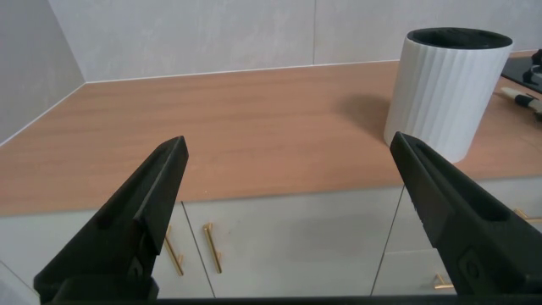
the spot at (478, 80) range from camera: 15.9 in
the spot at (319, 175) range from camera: 18.8 in
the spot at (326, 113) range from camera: 26.2 in
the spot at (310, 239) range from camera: 22.4 in
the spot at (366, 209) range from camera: 20.7 in
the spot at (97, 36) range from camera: 33.2 in
